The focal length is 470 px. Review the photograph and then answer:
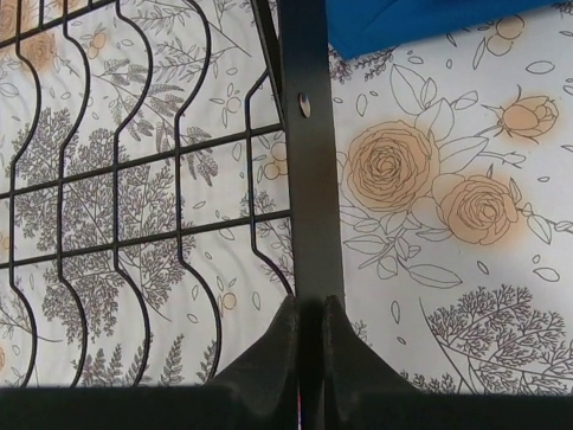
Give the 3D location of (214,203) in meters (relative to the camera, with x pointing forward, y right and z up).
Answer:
(0.227, -0.034, 0.005)

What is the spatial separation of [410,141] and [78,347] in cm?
19.7

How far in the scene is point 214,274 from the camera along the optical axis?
0.720ft

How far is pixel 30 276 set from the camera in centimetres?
27.2

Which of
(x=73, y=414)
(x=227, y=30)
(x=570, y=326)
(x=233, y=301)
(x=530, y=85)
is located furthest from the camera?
(x=227, y=30)

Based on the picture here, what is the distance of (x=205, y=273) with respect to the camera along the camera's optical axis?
0.221 metres

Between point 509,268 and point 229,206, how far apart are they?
12.6 cm

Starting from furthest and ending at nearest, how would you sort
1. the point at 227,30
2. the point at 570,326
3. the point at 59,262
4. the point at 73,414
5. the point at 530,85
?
the point at 59,262
the point at 227,30
the point at 530,85
the point at 570,326
the point at 73,414

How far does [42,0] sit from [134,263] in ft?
0.622

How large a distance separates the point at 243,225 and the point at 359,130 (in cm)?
6.8

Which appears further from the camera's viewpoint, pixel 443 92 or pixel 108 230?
pixel 108 230

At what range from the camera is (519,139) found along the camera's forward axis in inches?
6.80

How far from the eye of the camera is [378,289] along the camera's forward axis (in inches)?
7.28

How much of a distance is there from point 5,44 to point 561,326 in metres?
0.356

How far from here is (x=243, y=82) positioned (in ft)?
0.762

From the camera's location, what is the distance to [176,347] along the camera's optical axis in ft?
0.725

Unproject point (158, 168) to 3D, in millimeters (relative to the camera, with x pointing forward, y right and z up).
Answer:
(245, -66, 23)

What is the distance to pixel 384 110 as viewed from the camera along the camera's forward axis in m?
0.198

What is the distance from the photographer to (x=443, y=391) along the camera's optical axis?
16.7 centimetres

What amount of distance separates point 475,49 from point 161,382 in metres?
0.203

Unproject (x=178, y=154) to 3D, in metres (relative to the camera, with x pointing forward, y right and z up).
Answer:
(0.242, -0.054, 0.030)

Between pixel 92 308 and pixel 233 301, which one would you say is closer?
pixel 233 301

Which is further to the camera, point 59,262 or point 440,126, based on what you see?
point 59,262
